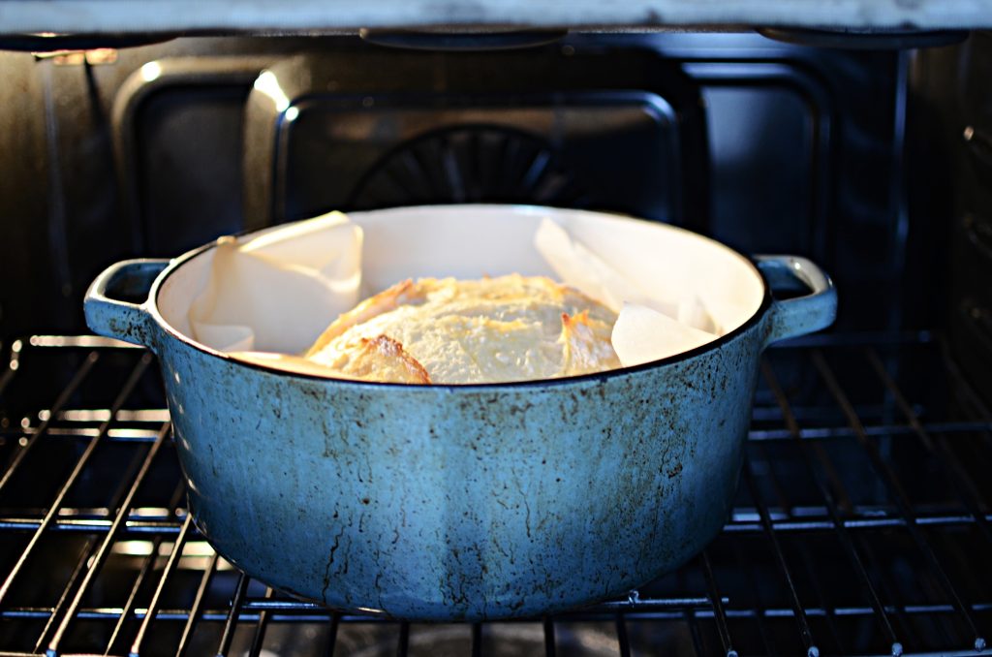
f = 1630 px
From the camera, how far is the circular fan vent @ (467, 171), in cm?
Approximately 96.3 cm.
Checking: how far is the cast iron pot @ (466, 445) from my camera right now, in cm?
65.2 cm from the camera.
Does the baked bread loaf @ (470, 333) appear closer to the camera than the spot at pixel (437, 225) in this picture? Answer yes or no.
yes
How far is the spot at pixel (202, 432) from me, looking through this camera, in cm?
It's about 69.7 cm away.
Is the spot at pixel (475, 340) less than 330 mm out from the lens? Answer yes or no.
no
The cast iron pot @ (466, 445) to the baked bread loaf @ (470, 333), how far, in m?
About 0.118 m.
